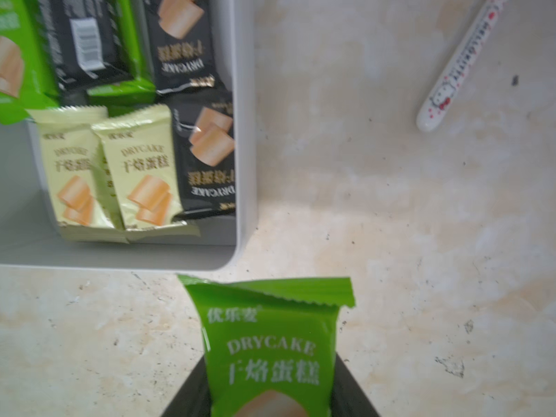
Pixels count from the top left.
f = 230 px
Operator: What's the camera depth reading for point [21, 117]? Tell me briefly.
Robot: 0.154 metres.
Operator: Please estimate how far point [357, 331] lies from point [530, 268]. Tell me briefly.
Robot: Looks like 0.140 metres.
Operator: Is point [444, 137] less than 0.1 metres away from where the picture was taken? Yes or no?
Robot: no
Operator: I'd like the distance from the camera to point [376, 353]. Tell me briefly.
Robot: Roughly 0.207 metres.
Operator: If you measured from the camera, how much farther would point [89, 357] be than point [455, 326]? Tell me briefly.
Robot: Point [89, 357] sits 0.032 metres further back.
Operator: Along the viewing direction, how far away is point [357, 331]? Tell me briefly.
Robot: About 0.204 metres.
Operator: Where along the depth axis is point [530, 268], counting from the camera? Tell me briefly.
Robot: 0.185 metres.
